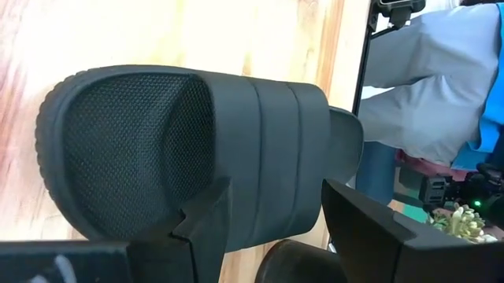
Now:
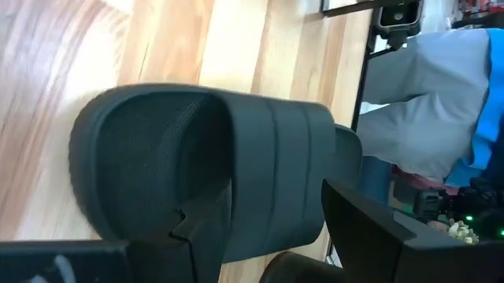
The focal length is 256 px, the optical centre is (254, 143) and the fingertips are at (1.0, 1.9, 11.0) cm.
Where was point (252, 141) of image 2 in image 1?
[235, 126]
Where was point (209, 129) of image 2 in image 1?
[191, 111]
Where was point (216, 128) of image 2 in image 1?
[198, 110]
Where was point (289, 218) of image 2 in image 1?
[279, 207]
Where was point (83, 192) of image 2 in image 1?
[51, 183]
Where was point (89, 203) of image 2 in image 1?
[61, 195]
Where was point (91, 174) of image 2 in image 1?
[60, 163]
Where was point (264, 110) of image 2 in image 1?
[249, 92]
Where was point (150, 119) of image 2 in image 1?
[124, 103]
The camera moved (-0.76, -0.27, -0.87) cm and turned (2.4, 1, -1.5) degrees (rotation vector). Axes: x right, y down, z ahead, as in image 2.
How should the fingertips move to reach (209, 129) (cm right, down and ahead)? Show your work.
Match in image 1: (191, 111)
Lens distortion: small
With the camera's turn undone = (191, 111) rotated by (-2.4, -1, 1.5) degrees = (187, 120)
Disparity in x = 187 - 209 = -22 px
Pixels from centre = 187 - 254 = -67 px
Depth = (focal length · move right - pixels from centre · move ahead) / disparity = (256 · (-0.76) - (-67) · (-0.87)) / (-22) = (-194.56 - 58.29) / (-22) = -252.85 / (-22) = 11.5 cm
Right of the camera = (x - centre x) · depth / focal length = (209 - 254) · 11.5 / 256 = -2.0 cm
Down from the camera = (y - centre y) · depth / focal length = (129 - 143) · 11.5 / 256 = -0.6 cm
Offset = (right, down, depth) - fingertips = (-2.0, -0.6, 11.5) - (1.0, 1.9, 11.0) = (-3.0, -2.5, 0.5) cm
Between the fingers? no
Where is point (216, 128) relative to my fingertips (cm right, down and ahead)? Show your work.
Match in image 1: (198, 110)
Lens distortion: small
With the camera's turn undone = (198, 110) rotated by (-2.4, -1, 1.5) degrees = (194, 119)
Disparity in x = 194 - 216 = -22 px
Pixels from centre = 194 - 254 = -60 px
Depth = (focal length · move right - pixels from centre · move ahead) / disparity = (256 · (-0.76) - (-60) · (-0.87)) / (-22) = (-194.56 - 52.2) / (-22) = -246.76 / (-22) = 11.2 cm
Right of the camera = (x - centre x) · depth / focal length = (216 - 254) · 11.2 / 256 = -1.7 cm
Down from the camera = (y - centre y) · depth / focal length = (128 - 143) · 11.2 / 256 = -0.7 cm
Offset = (right, down, depth) - fingertips = (-1.7, -0.7, 11.2) - (1.0, 1.9, 11.0) = (-2.7, -2.6, 0.2) cm
Between the fingers? no
